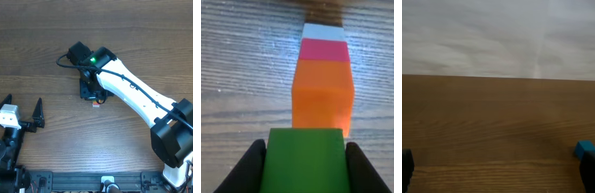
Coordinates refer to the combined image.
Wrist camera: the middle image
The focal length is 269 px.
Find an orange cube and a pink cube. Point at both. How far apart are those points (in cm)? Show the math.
Orange cube: pixel (323, 96), depth ≈ 11.5 cm
Pink cube: pixel (323, 50), depth ≈ 14.1 cm
Difference in the image plane ≈ 2.2 cm
Depth difference = 14.1 - 11.5 = 2.6 cm
Distance = √(difference in the image plane² + depth difference²) = √(2.2² + 2.6²) = 3.4 cm
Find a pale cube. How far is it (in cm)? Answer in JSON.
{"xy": [323, 31], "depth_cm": 16.5}
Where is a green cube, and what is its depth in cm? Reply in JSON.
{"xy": [302, 173], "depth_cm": 8.2}
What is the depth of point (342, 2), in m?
0.168
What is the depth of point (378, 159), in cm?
22.9
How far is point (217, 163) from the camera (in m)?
0.241
